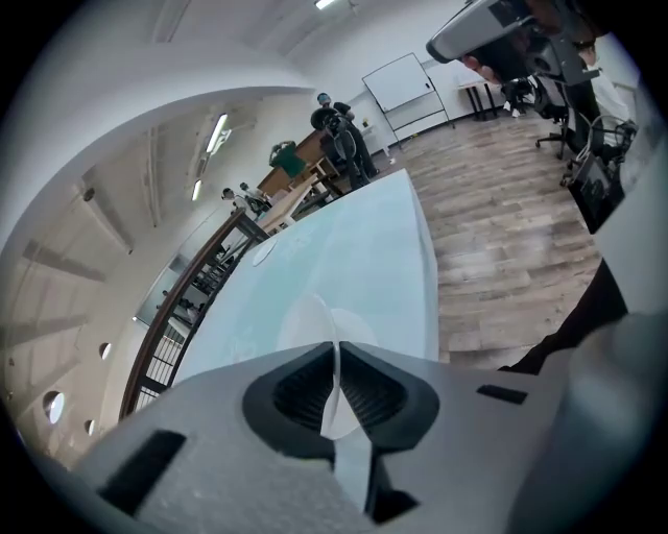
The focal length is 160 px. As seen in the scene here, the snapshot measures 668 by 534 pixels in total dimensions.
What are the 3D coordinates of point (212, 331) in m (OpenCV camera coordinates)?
(-0.461, 0.250, 0.486)

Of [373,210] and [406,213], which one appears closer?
[406,213]

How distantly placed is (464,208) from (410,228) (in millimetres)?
1302

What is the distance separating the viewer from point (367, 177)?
3.770 ft

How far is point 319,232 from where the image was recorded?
1.442 feet

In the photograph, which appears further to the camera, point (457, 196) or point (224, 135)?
point (224, 135)

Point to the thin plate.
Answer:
[309, 318]

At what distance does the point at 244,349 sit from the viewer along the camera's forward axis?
293 millimetres

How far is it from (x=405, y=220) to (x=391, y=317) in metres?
0.17

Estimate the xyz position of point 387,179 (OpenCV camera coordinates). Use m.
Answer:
(0.152, -0.242, 0.399)

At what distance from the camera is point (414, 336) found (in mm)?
139

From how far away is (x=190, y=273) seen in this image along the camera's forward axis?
2.478 feet

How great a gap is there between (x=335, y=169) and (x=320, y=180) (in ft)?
10.08

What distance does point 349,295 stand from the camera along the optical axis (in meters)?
0.23

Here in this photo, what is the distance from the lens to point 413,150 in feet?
7.68

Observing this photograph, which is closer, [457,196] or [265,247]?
[265,247]

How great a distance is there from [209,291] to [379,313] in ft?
22.34

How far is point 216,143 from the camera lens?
265.5cm
